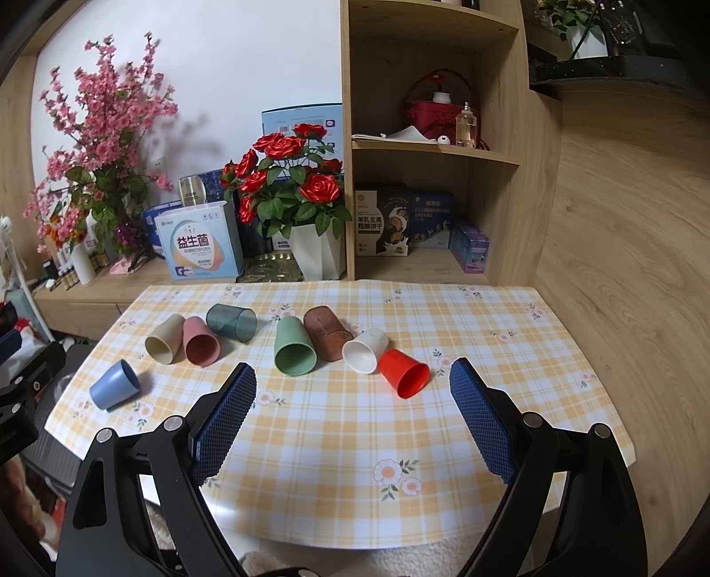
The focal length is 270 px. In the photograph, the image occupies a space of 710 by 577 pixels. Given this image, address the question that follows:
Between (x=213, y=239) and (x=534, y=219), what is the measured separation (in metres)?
0.924

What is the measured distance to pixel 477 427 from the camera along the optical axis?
8.3 centimetres

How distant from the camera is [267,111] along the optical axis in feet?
2.350

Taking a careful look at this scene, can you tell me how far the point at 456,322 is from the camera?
0.577 metres

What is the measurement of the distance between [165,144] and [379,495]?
1.322 meters

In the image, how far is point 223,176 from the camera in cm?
64.2

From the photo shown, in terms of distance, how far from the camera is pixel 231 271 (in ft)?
2.678

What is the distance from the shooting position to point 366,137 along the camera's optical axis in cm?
50.6

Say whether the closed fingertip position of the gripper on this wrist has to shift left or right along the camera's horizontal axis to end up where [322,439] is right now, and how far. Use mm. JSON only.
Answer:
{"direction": "left", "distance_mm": 41}

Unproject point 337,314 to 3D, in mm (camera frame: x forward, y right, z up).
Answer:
(614, -29, -42)

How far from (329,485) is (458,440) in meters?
0.194

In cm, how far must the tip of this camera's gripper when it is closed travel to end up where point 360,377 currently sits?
34.6

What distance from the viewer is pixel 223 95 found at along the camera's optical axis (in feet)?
2.418

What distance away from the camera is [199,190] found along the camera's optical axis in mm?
772

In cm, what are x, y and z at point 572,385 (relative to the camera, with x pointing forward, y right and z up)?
(38.8, 43.9, -18.0)

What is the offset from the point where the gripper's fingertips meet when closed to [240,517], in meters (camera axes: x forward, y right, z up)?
(0.116, -0.143, -0.251)

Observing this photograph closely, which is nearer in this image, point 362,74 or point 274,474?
point 274,474

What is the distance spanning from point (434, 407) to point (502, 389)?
5.44 inches

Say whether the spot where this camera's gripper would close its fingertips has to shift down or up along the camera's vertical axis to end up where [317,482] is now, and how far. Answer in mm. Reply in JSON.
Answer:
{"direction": "down", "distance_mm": 212}

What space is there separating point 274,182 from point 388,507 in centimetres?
62.9

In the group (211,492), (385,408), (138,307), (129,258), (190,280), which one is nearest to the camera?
(211,492)

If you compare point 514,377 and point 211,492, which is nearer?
point 211,492

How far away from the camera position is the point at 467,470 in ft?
0.975

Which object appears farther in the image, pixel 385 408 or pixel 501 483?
pixel 385 408

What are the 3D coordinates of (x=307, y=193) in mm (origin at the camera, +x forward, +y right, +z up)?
(537, -88, 210)

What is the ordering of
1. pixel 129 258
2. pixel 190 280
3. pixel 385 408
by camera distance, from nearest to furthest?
1. pixel 385 408
2. pixel 190 280
3. pixel 129 258

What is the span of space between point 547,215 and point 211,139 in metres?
1.165
